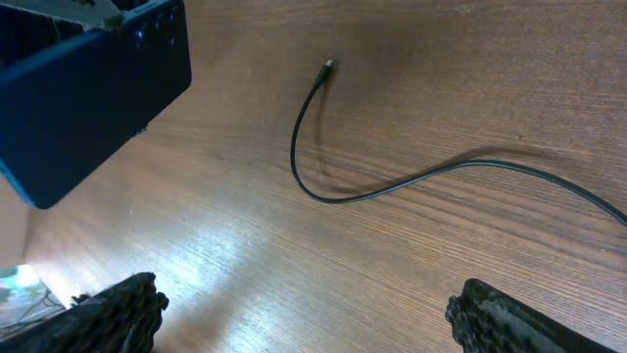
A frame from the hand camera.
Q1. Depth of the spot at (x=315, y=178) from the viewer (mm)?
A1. That's 328 mm.

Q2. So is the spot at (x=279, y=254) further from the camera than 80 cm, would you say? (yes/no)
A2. no

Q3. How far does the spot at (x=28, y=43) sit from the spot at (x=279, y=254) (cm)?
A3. I get 27.0 cm.

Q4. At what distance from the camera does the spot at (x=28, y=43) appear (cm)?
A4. 21.3 cm or so.

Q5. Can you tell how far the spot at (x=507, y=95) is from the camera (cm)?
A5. It's 23.8 cm away.

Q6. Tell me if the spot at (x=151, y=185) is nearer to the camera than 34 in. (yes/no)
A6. yes

